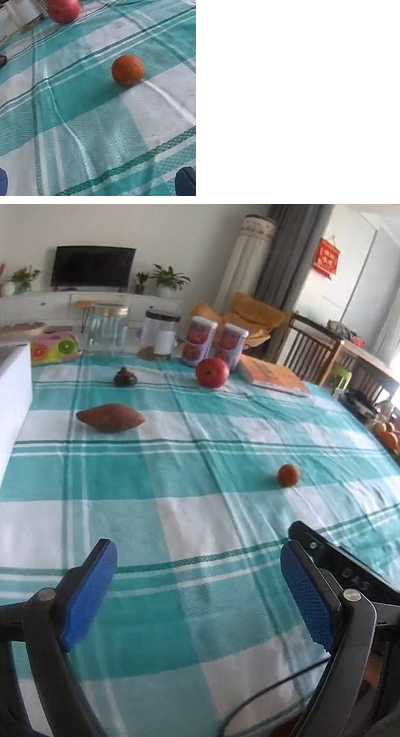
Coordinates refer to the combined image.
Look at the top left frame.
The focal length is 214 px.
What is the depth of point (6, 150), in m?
0.227
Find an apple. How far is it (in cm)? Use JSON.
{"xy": [63, 7], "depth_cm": 38.7}
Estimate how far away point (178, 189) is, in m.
0.105
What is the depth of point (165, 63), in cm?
21.1
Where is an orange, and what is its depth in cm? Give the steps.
Pixel: (127, 70)
Edge pixels: (112, 78), (142, 63)
Size in the image = sqrt((142 - 112)**2 + (78 - 63)**2) = 34 px
Actual size ~ 3.3 cm
Distance from the camera = focal length * actual size / size in the image = 214 * 3.3 / 34 = 20.8 cm
